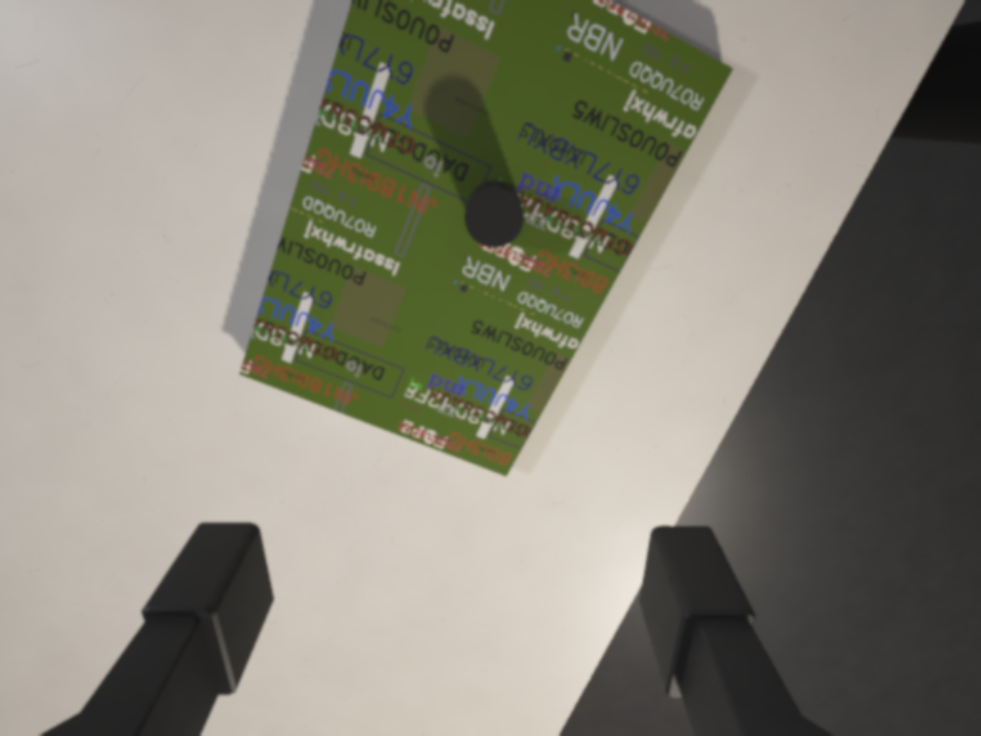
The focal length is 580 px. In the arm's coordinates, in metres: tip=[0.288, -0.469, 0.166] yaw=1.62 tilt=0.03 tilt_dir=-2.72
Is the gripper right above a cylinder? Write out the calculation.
Cylinder: pixel (494, 213)
Where the gripper would land: (481, 263)
Gap right in the image ≈ 0.005 m
Gap up in the image ≈ 0.030 m
Image right, in the arm's axes = (cos(yaw), sin(yaw)) = (cos(1.62), sin(1.62)) = (-0.049, 0.999)
Image up, in the arm's axes = (-sin(yaw), cos(yaw)) = (-0.999, -0.049)
Move = gap right × image right + gap up × image up = 0.005 × (-0.049, 0.999) + 0.030 × (-0.999, -0.049) = (-0.030, 0.004) m
New position = tip + move = (0.288, -0.469) + (-0.030, 0.004) = (0.258, -0.465) m
Length of the move = √((-0.030)² + 0.004²) = 0.030 m
Lined up (within 0.02 m)? 0.030 ≥ 0.02, so no
